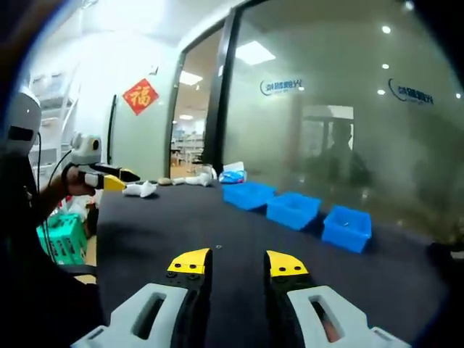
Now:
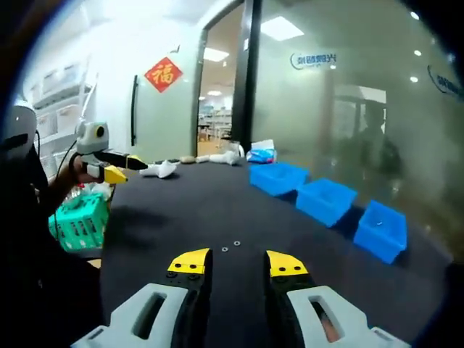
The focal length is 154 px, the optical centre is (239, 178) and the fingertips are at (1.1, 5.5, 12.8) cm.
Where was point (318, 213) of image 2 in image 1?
[287, 220]
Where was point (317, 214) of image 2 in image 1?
[287, 221]
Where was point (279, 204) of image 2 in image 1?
[251, 216]
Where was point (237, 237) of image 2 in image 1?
[218, 244]
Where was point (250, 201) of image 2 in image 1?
[226, 215]
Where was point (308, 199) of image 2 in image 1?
[277, 209]
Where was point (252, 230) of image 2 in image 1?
[231, 239]
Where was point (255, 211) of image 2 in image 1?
[231, 223]
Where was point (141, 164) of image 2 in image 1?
[134, 177]
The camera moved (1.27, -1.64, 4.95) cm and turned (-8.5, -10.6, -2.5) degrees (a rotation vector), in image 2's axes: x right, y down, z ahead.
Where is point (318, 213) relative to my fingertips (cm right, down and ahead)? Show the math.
Match in image 1: (287, 220)
Lens distortion: large, but it has little effect on this depth
With the camera's turn undone = (287, 220) rotated by (8.5, 10.6, 2.5) degrees = (317, 201)
Parallax in y = 201 - 213 = -12 px
Pixels from centre = 201 - 178 = 23 px
Depth = (focal length * move down - pixels from centre * move ahead) / parallax = (154 * (-1.64) - 23 * 4.95) / (-12) = (-252.56 - 113.85) / (-12) = -366.41 / (-12) = 30.5 cm
Right of the camera: about 17.7 cm
Down from the camera: about 7.8 cm
Offset = (right, down, depth) - fingertips = (17.7, 7.8, 30.5) - (1.1, 5.5, 12.8) = (16.6, 2.3, 17.7) cm
If I closed now, would that point be between the fingertips? no
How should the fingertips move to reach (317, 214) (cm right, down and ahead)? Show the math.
Match in image 1: (287, 221)
Lens distortion: large, but it has little effect on this depth
With the camera's turn undone = (287, 221) rotated by (8.5, 10.6, 2.5) degrees = (317, 202)
Parallax in y = 202 - 214 = -12 px
Pixels from centre = 202 - 178 = 24 px
Depth = (focal length * move down - pixels from centre * move ahead) / parallax = (154 * (-1.64) - 24 * 4.95) / (-12) = (-252.56 - 118.8) / (-12) = -371.36 / (-12) = 30.9 cm
Right of the camera: about 17.7 cm
Down from the camera: about 8.0 cm
Offset = (right, down, depth) - fingertips = (17.7, 8.0, 30.9) - (1.1, 5.5, 12.8) = (16.6, 2.5, 18.1) cm
If I closed now, would that point be between the fingertips? no
